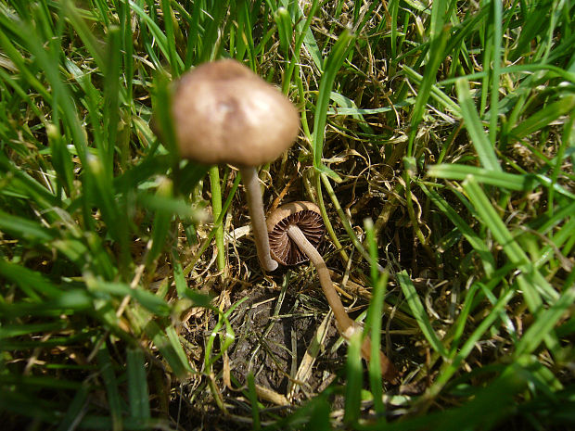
the mushroom at (235, 128) observed depth = 8.4 centimeters.
the mushroom stem at (337, 302) observed depth = 12.5 centimeters.
the green grass blade at (476, 128) observed depth = 10.5 centimeters.
the spot at (197, 122) observed depth = 8.2 centimeters.
the spot at (215, 154) observed depth = 8.3 centimeters.
the spot at (393, 114) observed depth = 14.1 centimeters.
